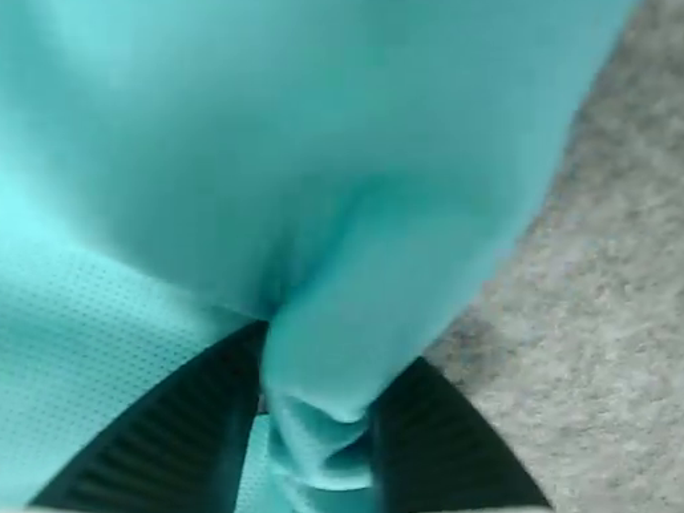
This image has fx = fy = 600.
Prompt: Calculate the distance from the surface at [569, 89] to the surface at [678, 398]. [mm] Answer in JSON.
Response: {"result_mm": 100}

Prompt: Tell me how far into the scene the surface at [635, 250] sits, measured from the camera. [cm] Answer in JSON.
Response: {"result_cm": 11.6}

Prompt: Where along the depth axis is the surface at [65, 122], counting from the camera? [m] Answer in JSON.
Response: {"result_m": 0.092}

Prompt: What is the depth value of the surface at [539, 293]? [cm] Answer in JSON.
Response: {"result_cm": 12.0}

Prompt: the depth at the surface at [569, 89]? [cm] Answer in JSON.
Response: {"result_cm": 8.9}

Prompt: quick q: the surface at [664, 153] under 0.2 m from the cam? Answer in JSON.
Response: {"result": true}

